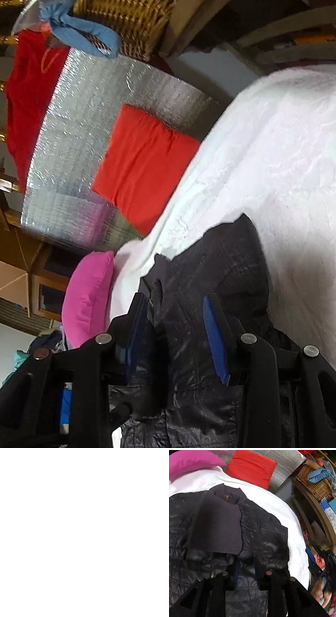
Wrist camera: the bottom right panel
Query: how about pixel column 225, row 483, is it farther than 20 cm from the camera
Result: yep
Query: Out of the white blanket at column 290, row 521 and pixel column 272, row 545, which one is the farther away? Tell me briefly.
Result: The white blanket at column 290, row 521.
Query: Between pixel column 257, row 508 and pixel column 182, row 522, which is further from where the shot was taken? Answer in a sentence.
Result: That's pixel column 257, row 508.
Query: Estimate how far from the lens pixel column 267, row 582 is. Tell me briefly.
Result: 6.4 cm.
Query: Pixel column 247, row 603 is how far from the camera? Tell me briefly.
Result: 15.0 cm from the camera.
